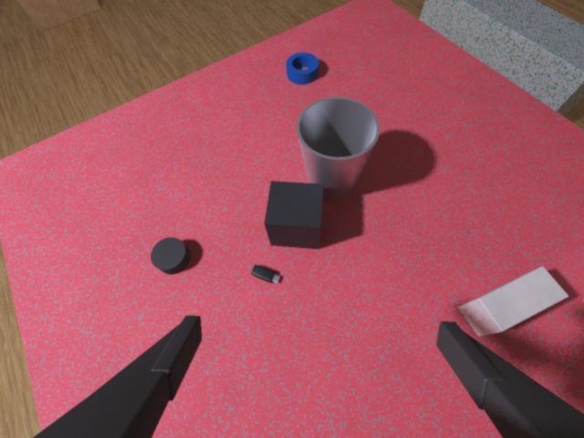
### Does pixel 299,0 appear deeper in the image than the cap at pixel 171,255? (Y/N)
Y

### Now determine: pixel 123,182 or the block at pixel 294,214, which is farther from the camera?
pixel 123,182

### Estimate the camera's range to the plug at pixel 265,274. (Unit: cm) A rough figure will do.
33

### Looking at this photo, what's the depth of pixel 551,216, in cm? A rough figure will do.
35

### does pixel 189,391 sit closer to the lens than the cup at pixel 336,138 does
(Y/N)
Y

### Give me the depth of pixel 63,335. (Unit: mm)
321

